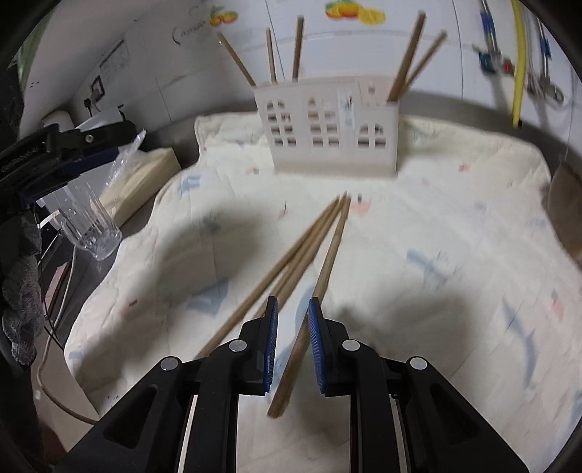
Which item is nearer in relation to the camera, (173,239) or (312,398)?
(312,398)

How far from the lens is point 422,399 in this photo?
0.047 m

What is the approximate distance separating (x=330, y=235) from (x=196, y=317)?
0.499ft

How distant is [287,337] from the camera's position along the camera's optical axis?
0.519 feet

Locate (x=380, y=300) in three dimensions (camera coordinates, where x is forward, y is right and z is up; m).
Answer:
(0.164, 0.071, -0.042)

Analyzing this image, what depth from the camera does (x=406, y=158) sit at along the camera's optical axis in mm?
309

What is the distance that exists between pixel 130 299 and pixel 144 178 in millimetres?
311

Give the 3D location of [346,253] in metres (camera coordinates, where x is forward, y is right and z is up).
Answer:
(0.205, 0.052, -0.006)

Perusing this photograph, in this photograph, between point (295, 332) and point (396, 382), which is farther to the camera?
point (295, 332)

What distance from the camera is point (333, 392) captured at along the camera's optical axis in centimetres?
6.5

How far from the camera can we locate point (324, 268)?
0.194 meters

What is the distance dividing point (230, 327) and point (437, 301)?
0.171 metres

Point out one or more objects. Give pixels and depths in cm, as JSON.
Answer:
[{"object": "cloth", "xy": [455, 218], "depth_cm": 20.6}, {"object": "loose chopsticks", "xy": [291, 262], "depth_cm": 20.8}, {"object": "white holder", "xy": [331, 127], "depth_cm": 25.3}]

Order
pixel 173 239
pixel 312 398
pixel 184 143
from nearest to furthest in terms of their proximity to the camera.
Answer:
pixel 312 398, pixel 173 239, pixel 184 143

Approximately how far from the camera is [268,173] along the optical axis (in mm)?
349

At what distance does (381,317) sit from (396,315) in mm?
12

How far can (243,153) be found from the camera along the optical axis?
407mm

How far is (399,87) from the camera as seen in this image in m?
0.180
